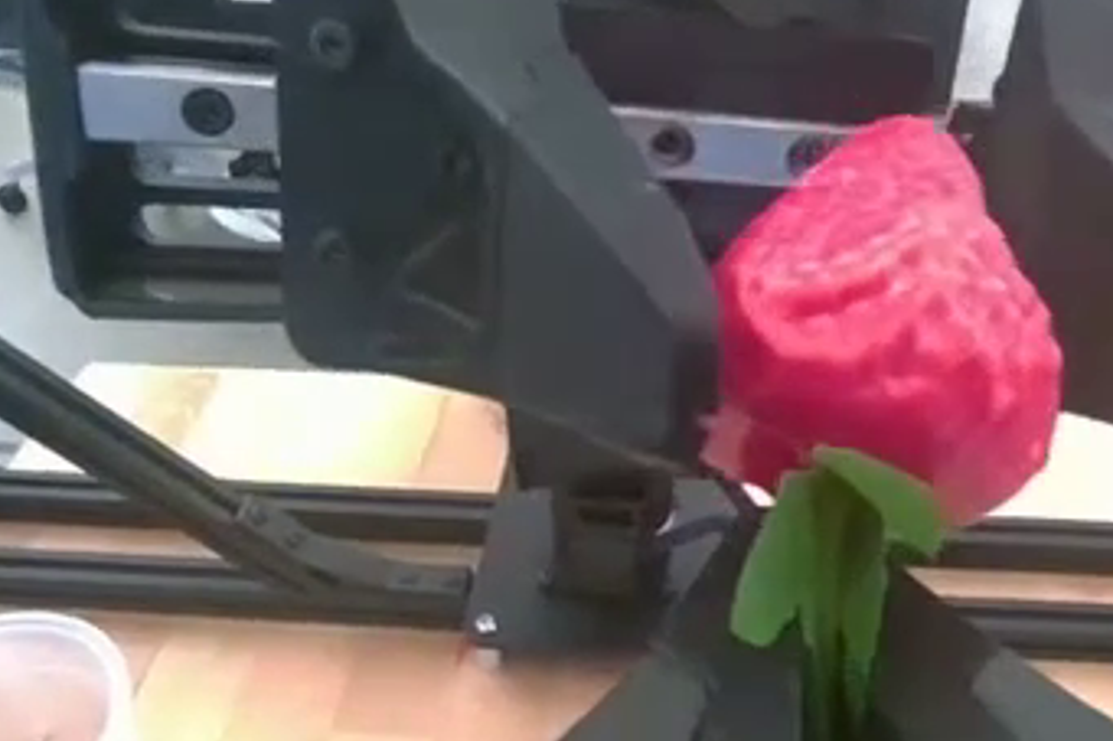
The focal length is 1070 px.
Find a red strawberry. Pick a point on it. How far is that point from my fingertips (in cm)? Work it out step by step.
Where the fingertips would meet: pixel (773, 585), depth ≈ 10.9 cm
Red strawberry: pixel (892, 360), depth ≈ 8.6 cm
Forward = object depth - fingertip depth = 8.6 - 10.9 = -2.3 cm
Right of the fingertips ≈ 0.7 cm
Down from the fingertips ≈ -2.2 cm
Distance = √(forward² + right² + down²) = √((-2.3)² + 0.7² + (-2.2)²) = 3.3 cm
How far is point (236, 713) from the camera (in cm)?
46.5
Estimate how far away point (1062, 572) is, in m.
0.521
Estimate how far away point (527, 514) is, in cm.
52.7
